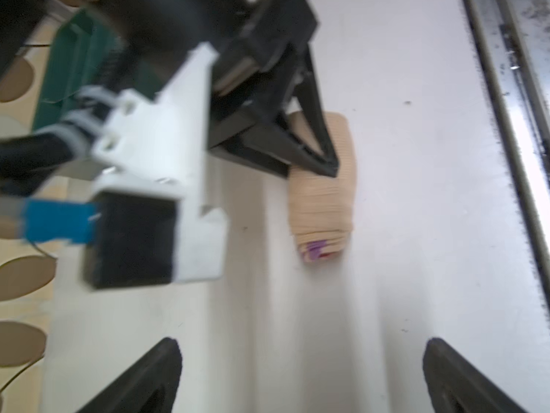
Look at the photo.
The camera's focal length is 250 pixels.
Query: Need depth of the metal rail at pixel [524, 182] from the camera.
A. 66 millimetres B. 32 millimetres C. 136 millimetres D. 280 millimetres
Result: C.
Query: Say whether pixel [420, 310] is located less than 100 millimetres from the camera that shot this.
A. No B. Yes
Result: A.
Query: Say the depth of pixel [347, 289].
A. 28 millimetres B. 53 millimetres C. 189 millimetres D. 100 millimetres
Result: C.
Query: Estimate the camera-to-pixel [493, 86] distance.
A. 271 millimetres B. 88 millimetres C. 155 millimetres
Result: C.
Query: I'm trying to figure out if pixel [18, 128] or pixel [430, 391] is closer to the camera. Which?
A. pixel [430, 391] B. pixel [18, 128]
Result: A.
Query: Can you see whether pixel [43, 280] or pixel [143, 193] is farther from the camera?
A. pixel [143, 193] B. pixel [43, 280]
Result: B.
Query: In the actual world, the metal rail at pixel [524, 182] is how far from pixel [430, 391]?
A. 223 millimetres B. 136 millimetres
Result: B.
